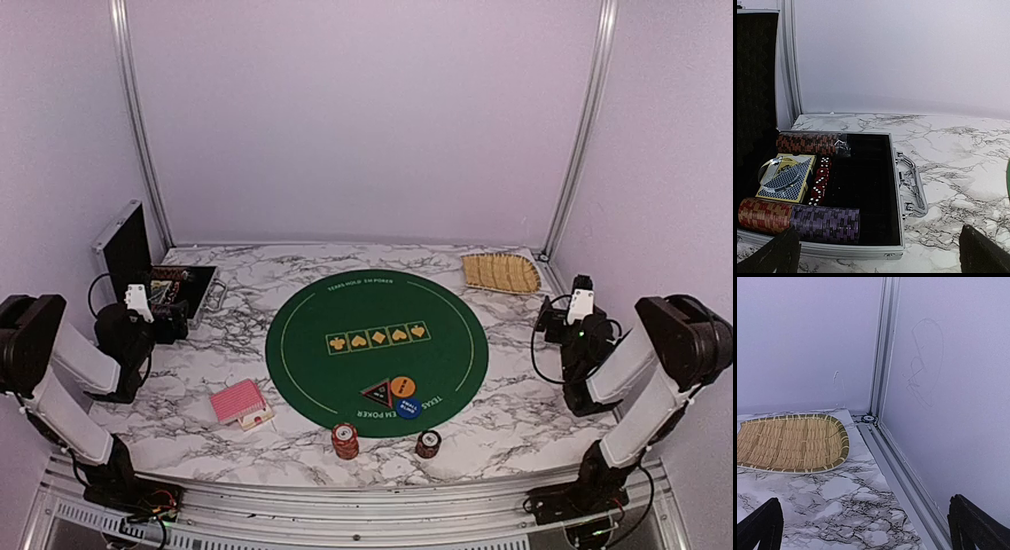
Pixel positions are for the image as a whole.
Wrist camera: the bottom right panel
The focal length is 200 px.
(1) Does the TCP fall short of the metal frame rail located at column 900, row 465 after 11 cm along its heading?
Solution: Yep
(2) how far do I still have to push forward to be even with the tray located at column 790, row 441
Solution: ~22.3 cm
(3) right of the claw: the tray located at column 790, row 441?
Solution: Nope
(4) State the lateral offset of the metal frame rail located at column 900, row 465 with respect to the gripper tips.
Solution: Right 6.7 cm
